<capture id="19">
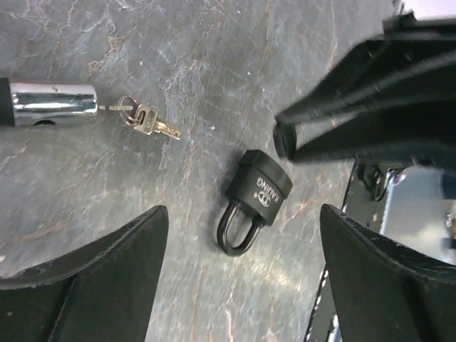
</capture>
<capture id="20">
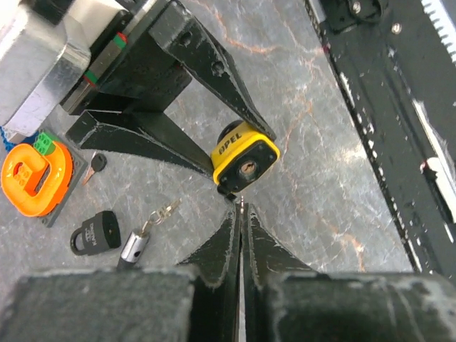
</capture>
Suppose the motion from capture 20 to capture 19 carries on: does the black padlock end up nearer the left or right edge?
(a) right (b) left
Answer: a
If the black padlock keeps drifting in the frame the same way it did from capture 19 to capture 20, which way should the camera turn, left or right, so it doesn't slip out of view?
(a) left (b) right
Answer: a
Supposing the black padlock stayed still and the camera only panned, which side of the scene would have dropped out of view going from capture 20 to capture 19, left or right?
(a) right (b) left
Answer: a
